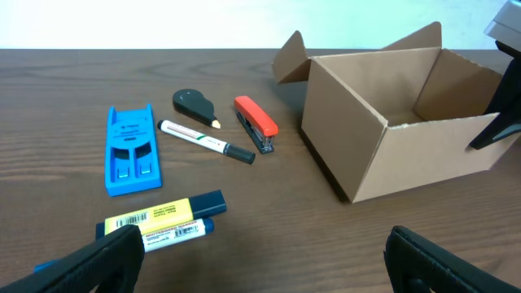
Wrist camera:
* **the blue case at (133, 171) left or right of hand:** left
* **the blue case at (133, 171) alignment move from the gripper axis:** 13.6 cm to the left; 7.3 cm down
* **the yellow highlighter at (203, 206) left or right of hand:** left
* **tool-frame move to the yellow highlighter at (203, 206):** 5.6 cm to the left; 9.3 cm down; 13.4 cm forward
